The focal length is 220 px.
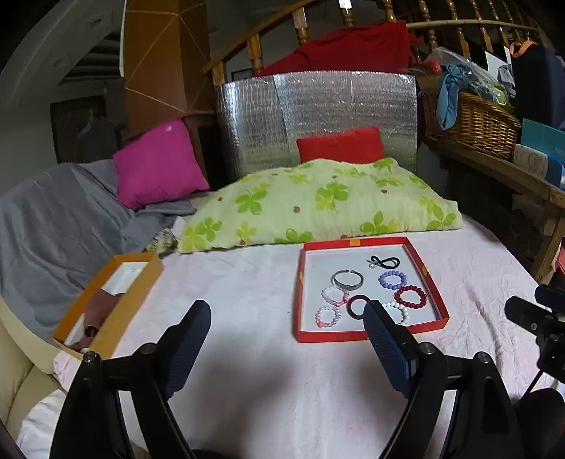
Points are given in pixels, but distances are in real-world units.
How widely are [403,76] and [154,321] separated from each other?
132.3 centimetres

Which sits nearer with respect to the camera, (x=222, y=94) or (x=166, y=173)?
(x=166, y=173)

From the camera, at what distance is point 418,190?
61.4 cm

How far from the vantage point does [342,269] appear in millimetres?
474

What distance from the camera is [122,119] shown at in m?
3.328

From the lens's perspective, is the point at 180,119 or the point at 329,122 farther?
the point at 329,122

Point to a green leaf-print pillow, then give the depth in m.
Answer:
[322,208], 0.595 m

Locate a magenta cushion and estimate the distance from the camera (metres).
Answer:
(158, 165), 0.767 metres

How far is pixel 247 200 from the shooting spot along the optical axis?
643 mm

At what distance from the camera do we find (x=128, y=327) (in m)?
0.389

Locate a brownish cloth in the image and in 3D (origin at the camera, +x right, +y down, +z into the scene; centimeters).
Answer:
(100, 310), at (-41.9, 17.6, 36.0)

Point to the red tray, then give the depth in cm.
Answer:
[340,337], 31.4 cm

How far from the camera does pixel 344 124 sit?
992mm

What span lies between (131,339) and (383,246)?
63.5 centimetres

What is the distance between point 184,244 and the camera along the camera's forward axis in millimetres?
629

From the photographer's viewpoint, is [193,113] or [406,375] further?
[193,113]

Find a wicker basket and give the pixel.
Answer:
(475, 125)

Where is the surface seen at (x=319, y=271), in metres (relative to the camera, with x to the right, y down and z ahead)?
(0.081, 0.092, 0.484)

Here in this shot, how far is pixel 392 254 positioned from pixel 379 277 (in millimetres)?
99

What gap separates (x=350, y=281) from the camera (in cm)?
43.7

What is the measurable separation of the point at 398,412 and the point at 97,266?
81.3 centimetres

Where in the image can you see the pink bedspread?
[249,357]

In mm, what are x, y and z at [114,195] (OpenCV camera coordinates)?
(-691, -153, 721)
